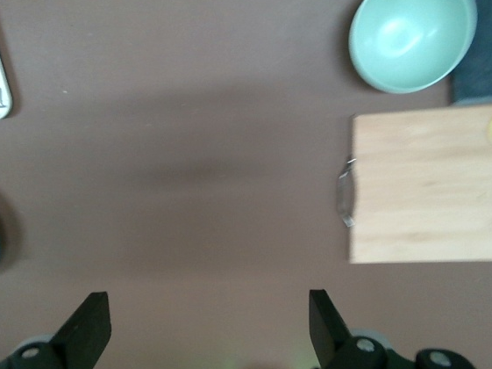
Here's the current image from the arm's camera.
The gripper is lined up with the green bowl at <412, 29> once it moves 240 mm to the right and 207 mm up.
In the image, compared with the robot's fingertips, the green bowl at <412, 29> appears higher.
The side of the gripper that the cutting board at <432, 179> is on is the right.
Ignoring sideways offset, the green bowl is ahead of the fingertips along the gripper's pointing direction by 283 mm.
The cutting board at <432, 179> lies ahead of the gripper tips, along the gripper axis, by 317 mm.
